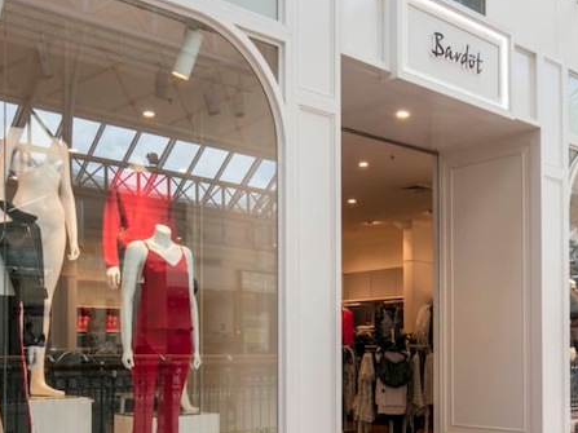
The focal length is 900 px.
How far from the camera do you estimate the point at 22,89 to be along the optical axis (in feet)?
14.2

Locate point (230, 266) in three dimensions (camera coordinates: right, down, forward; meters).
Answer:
(-0.33, 0.29, 5.18)

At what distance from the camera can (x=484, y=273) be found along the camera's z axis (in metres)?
8.01

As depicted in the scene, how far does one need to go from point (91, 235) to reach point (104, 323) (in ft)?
1.46

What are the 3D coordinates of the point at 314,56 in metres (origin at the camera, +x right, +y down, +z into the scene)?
(0.16, -0.98, 5.52)

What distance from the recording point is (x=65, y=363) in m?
4.39

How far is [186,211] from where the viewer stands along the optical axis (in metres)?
4.99

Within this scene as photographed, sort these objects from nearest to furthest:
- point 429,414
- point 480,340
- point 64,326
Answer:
point 64,326 < point 480,340 < point 429,414

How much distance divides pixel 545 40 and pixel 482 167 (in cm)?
124

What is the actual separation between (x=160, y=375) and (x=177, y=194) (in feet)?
3.18

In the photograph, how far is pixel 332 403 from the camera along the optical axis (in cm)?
549

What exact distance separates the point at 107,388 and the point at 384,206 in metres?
7.67

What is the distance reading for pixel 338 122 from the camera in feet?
18.5

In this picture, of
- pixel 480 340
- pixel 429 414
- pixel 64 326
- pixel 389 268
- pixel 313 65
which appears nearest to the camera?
pixel 64 326

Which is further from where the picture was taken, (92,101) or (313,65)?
(313,65)

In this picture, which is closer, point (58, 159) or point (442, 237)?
point (58, 159)

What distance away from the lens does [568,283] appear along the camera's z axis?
7.92 meters

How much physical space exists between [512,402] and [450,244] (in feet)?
5.10

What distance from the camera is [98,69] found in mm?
4644

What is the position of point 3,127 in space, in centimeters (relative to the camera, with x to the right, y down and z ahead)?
(-131, -41, 422)

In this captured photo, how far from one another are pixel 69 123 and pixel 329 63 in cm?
180

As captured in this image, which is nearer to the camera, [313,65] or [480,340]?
[313,65]

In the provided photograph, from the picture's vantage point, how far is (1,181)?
4.20 meters
